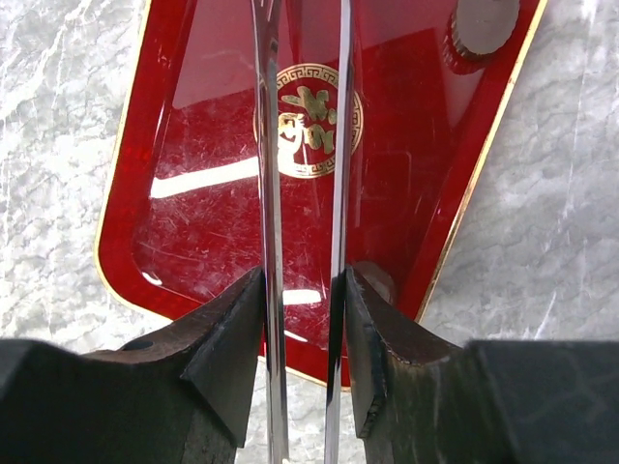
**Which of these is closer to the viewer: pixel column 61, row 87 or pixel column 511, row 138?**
Pixel column 511, row 138.

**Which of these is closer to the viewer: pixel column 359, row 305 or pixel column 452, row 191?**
Pixel column 359, row 305.

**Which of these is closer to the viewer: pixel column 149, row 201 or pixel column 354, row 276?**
Pixel column 354, row 276.

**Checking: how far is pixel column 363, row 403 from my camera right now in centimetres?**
Around 8.5cm.

